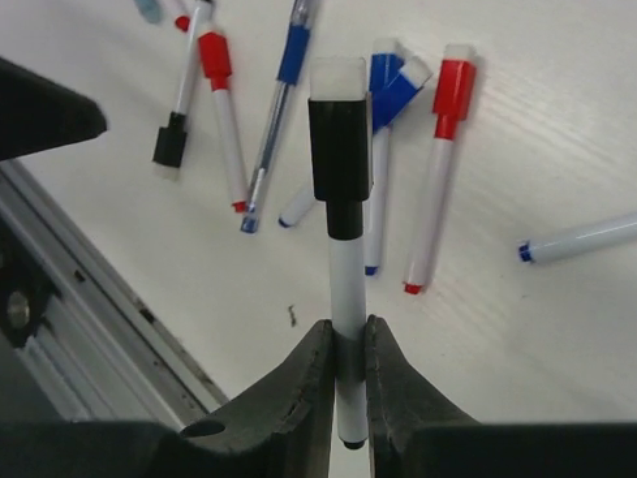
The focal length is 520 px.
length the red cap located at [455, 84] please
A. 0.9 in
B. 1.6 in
B

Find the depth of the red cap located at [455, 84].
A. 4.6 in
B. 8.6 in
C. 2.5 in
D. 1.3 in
B

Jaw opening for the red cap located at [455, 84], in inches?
0.6 in

